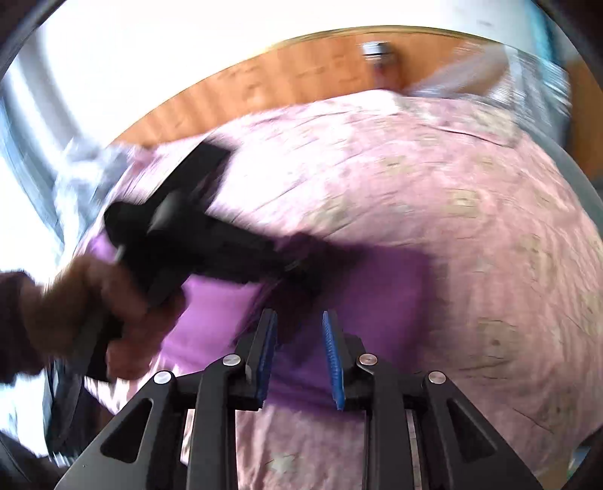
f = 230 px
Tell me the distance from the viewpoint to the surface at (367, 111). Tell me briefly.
That's 47.5cm.
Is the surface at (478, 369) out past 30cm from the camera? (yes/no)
No.
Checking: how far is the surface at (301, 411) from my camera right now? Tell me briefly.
17.2cm, roughly.
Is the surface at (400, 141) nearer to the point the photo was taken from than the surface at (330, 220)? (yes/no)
No.
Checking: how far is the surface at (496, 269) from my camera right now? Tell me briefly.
That's 18.3cm.
